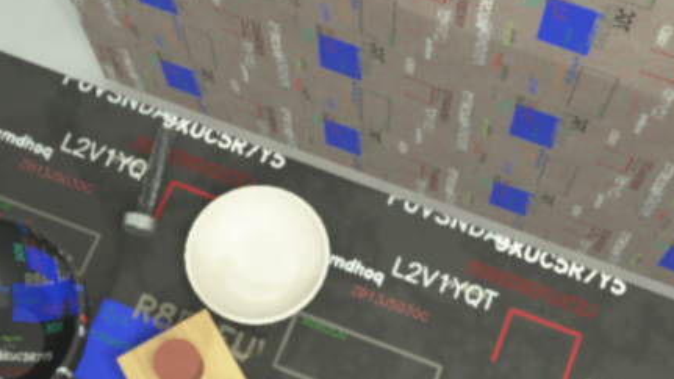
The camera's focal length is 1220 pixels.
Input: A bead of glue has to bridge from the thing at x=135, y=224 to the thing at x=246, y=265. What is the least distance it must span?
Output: 3.6 cm
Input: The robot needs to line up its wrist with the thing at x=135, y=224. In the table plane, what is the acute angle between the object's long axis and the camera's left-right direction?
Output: 78 degrees
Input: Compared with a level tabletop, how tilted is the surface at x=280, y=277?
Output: 0 degrees
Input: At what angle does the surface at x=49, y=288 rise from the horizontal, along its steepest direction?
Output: 46 degrees
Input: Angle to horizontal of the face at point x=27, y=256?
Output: 60 degrees
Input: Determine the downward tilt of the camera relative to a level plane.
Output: 69 degrees
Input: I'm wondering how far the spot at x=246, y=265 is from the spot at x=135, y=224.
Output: 9.8 cm
